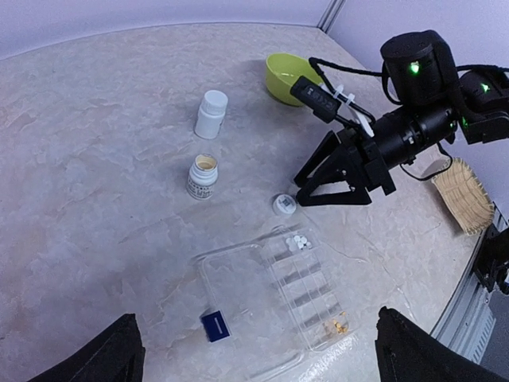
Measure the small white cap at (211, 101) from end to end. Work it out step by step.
Real span ~ 2.8 cm
Opposite edges: (203, 99), (226, 105)
Apparent span = sqrt((226 - 203)**2 + (105 - 99)**2) = 24 px
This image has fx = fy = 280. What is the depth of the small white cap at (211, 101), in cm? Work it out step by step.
Depth = focal length * real span / apparent span = 280 * 2.8 / 24 = 32.7 cm
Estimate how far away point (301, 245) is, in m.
0.312
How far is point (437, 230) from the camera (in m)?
0.413
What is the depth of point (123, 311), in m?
0.215
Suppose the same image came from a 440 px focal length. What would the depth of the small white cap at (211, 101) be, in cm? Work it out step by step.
Depth = focal length * real span / apparent span = 440 * 2.8 / 24 = 51.3 cm
